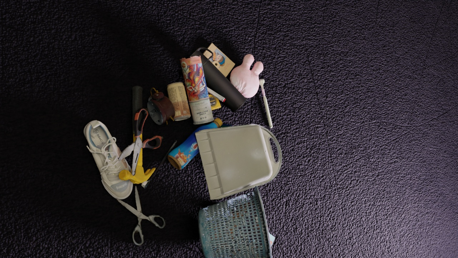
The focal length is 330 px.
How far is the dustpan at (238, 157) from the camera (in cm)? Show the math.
Edges: (203, 166), (280, 148)
Physical span ≈ 26.3 cm
Span in pixels = sqrt((280 - 203)^2 + (166 - 148)^2) = 79 px
Depth = focal length * physical span / span in pixels = 330 * 26.3 / 79 = 109.9 cm
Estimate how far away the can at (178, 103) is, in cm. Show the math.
Edges: (174, 82), (182, 120)
Physical span ≈ 12.5 cm
Span in pixels = sqrt((182 - 174)^2 + (120 - 82)^2) = 39 px
Depth = focal length * physical span / span in pixels = 330 * 12.5 / 39 = 105.8 cm
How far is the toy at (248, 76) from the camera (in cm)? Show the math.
Edges: (261, 62), (237, 89)
Physical span ≈ 13.4 cm
Span in pixels = sqrt((261 - 237)^2 + (89 - 62)^2) = 36 px
Depth = focal length * physical span / span in pixels = 330 * 13.4 / 36 = 122.8 cm
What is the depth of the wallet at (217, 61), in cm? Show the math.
Edges: (207, 47), (232, 69)
Physical span ≈ 11.8 cm
Span in pixels = sqrt((232 - 207)^2 + (69 - 47)^2) = 33 px
Depth = focal length * physical span / span in pixels = 330 * 11.8 / 33 = 118.0 cm
